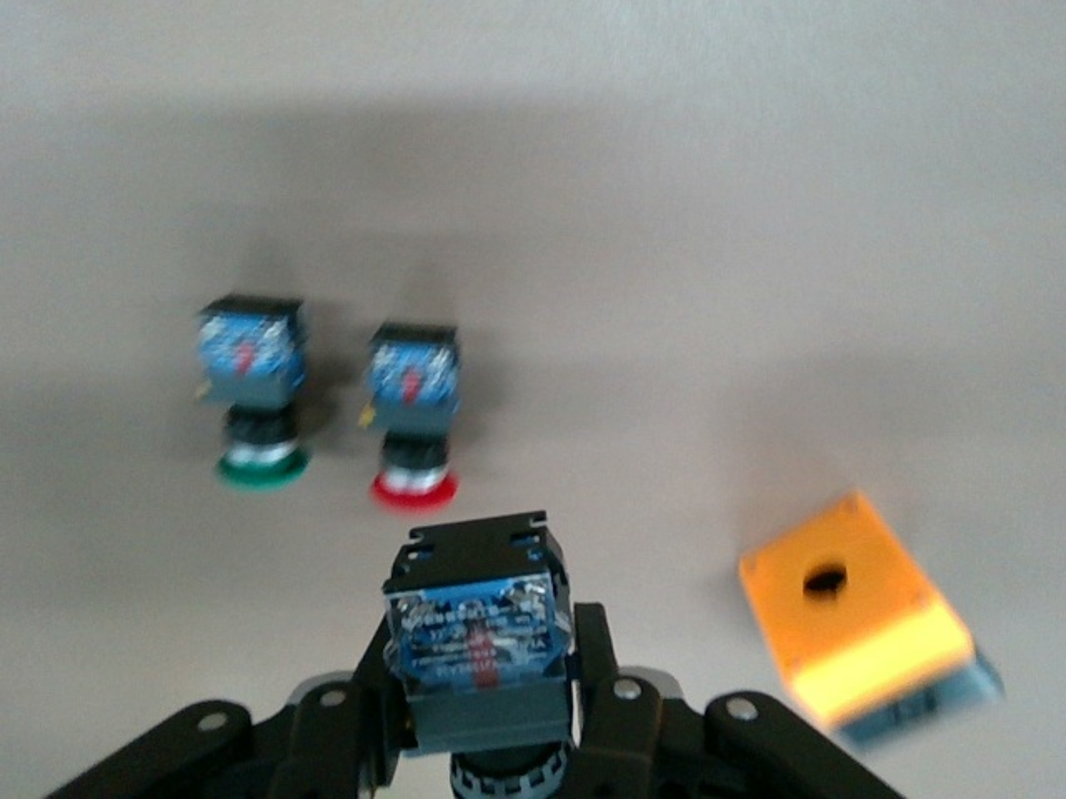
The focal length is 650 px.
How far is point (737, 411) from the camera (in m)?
0.301
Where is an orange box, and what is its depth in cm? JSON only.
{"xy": [860, 633], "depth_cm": 26.7}
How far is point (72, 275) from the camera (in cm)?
27.1
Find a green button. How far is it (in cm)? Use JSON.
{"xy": [252, 392], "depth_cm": 26.7}
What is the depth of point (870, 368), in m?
0.290
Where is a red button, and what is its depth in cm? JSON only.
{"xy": [410, 408], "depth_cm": 27.0}
